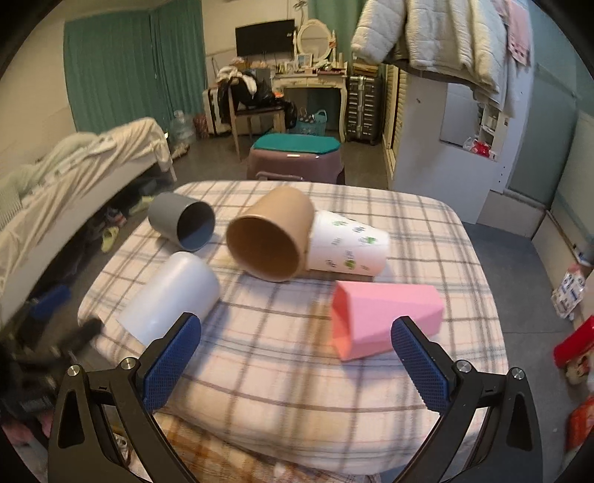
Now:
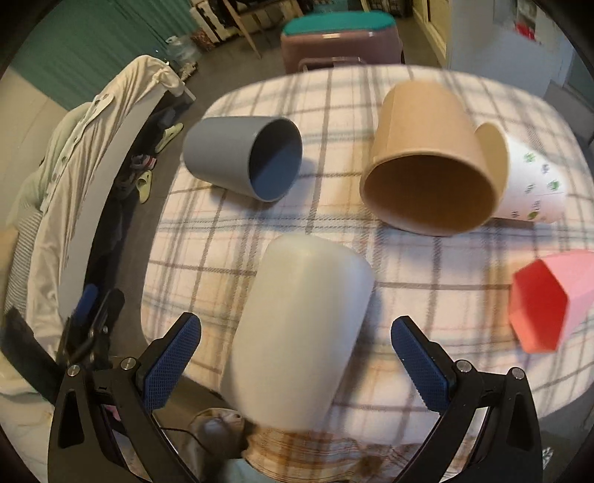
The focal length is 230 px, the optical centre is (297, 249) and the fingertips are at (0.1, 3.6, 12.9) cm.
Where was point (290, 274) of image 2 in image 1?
[170, 272]
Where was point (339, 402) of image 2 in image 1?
[188, 375]
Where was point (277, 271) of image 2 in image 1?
[163, 271]
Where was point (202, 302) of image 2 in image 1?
[127, 299]
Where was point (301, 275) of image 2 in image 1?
[175, 273]
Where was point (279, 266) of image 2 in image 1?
[166, 268]
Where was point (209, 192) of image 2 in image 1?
[156, 240]
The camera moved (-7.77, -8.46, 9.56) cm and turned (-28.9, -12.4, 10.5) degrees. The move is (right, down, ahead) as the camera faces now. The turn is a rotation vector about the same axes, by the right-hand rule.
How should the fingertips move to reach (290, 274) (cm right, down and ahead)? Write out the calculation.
Same point in image 1: (170, 272)
Lens distortion: significant, but it mostly cancels in the depth
Corrected for the turn = (170, 272) rotated by (28.9, 12.4, -10.5) degrees = (220, 173)
Disparity in y = 173 - 274 = -101 px
Pixels from centre = 173 - 249 = -76 px
Depth = (focal length * move down - pixels from centre * move ahead) / disparity = (230 * (-8.46) - (-76) * 9.56) / (-101) = (-1945.8 - (-726.56)) / (-101) = -1219.24 / (-101) = 12.1 cm
Right of the camera = (x - centre x) * depth / focal length = (290 - 297) * 12.1 / 230 = -0.4 cm
Down from the camera = (y - centre y) * depth / focal length = (274 - 249) * 12.1 / 230 = 1.3 cm
Offset = (right, down, depth) - fingertips = (-0.4, 1.3, 12.1) - (0.1, 3.6, 12.9) = (-0.5, -2.3, -0.8) cm
Between the fingers? no
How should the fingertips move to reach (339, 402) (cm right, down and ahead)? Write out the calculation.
Same point in image 1: (188, 375)
Lens distortion: significant, but it mostly cancels in the depth
Corrected for the turn = (188, 375) rotated by (28.9, 12.4, -10.5) degrees = (265, 255)
Disparity in y = 255 - 402 = -147 px
Pixels from centre = 255 - 249 = 6 px
Depth = (focal length * move down - pixels from centre * move ahead) / disparity = (230 * (-8.46) - 6 * 9.56) / (-147) = (-1945.8 - 57.36) / (-147) = -2003.16 / (-147) = 13.6 cm
Right of the camera ≈ 3.1 cm
Down from the camera ≈ 11.0 cm
Offset = (right, down, depth) - fingertips = (3.1, 11.0, 13.6) - (0.1, 3.6, 12.9) = (3.0, 7.4, 0.7) cm
Between the fingers? no
